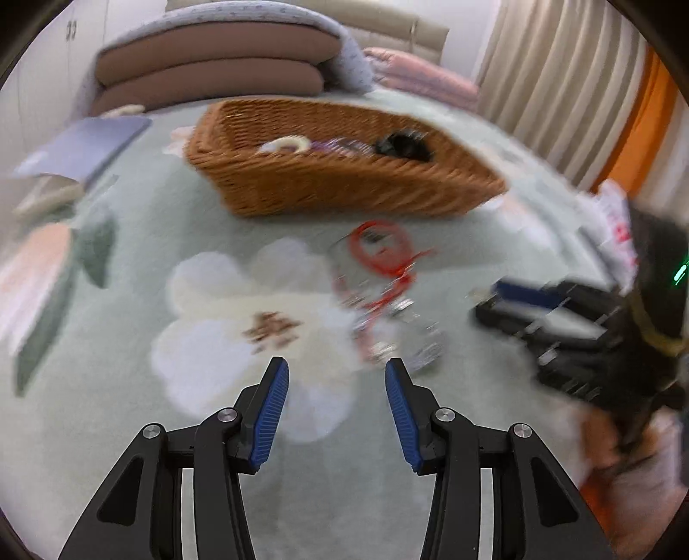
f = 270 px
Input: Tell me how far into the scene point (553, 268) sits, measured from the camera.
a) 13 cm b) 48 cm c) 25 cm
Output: c
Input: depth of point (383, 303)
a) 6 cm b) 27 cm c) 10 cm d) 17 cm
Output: d
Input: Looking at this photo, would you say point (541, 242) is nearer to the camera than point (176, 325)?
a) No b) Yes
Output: a
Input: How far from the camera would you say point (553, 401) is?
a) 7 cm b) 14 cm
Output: b
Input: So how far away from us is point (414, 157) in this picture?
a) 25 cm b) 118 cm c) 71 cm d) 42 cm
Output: a
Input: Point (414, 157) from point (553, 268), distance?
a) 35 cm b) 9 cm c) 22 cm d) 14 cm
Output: c
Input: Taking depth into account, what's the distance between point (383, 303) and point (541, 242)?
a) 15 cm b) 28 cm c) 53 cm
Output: b
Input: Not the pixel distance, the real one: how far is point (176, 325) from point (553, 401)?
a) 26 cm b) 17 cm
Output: a
